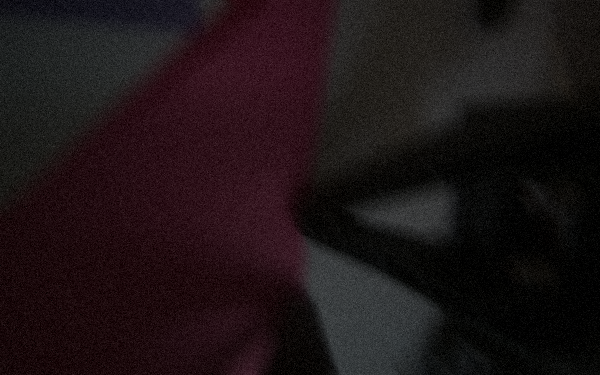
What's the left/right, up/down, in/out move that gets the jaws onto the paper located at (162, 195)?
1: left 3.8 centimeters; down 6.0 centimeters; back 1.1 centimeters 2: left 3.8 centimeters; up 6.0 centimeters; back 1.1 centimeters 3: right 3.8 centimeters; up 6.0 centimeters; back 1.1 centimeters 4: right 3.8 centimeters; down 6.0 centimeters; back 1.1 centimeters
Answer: 2: left 3.8 centimeters; up 6.0 centimeters; back 1.1 centimeters
